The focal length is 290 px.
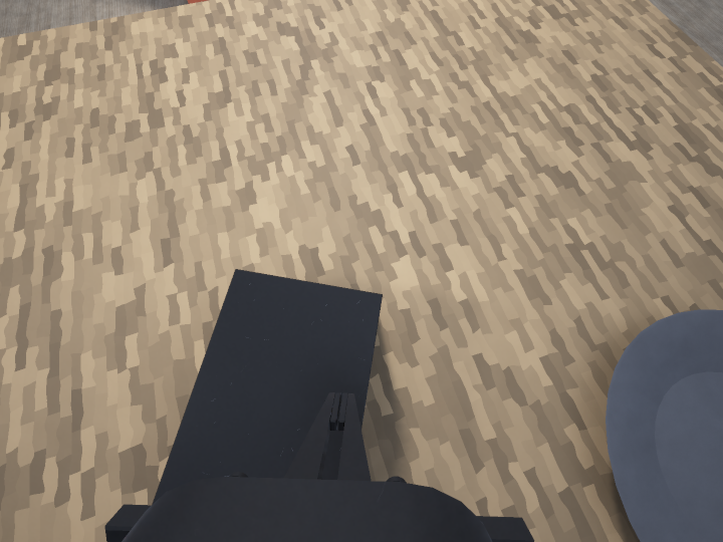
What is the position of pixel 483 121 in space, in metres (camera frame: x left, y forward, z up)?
(-0.165, 0.390, 0.201)

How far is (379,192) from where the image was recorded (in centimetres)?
34.9

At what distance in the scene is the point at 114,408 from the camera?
0.265 metres

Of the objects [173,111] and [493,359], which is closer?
[493,359]

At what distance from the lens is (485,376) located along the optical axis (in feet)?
0.908

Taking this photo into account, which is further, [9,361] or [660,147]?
[660,147]

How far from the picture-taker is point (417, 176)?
1.175ft

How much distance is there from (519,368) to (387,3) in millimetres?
585

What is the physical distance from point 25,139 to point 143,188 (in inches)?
7.32

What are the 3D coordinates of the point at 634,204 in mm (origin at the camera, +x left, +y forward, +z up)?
(-326, 347, 80)

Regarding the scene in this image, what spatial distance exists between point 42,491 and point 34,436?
4.7 centimetres

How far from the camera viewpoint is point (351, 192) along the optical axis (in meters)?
0.349

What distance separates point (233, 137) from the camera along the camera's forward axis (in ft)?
1.238

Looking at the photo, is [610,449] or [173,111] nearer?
[610,449]

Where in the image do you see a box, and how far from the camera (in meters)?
[273, 377], 0.210 meters

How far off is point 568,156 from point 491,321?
0.825 ft

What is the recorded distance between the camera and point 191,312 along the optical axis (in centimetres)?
29.6

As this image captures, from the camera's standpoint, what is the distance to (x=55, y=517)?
0.236 meters
